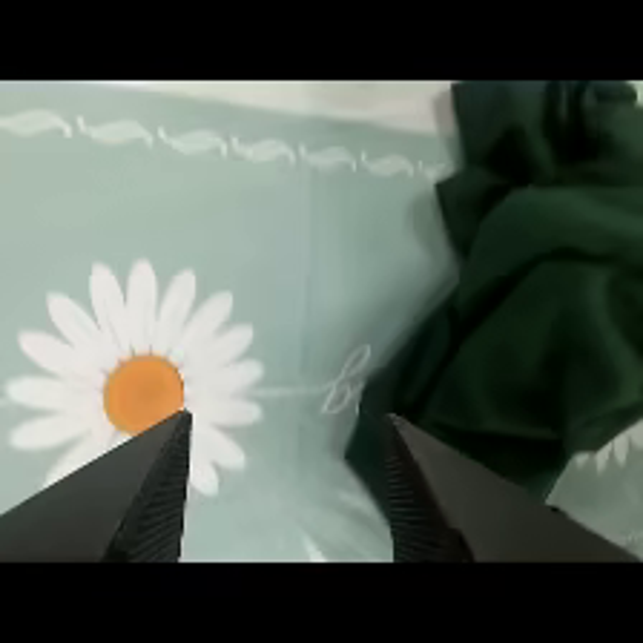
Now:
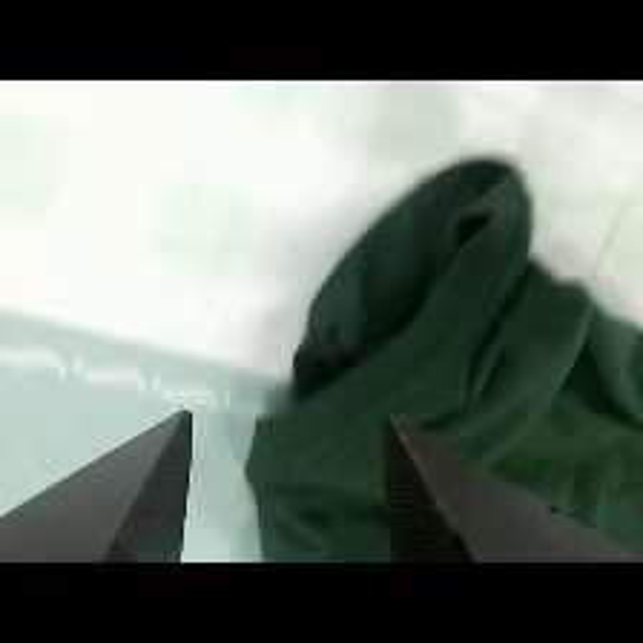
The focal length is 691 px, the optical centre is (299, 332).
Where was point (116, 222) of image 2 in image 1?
out of view
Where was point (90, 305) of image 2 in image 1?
out of view
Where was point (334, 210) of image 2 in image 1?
out of view
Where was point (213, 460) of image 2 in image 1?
out of view
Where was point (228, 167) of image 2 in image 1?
out of view
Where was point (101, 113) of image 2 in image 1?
out of view
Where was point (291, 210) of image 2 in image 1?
out of view
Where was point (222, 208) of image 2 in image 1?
out of view
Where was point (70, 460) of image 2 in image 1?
out of view
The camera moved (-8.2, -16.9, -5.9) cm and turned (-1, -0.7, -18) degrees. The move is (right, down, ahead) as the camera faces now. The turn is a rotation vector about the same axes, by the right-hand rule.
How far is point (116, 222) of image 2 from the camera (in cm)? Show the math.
Match in image 1: out of view, so can't triangulate
Estimated depth ≈ 28.2 cm
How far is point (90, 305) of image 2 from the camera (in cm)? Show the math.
Match in image 1: out of view, so can't triangulate
Estimated depth ≈ 28.7 cm
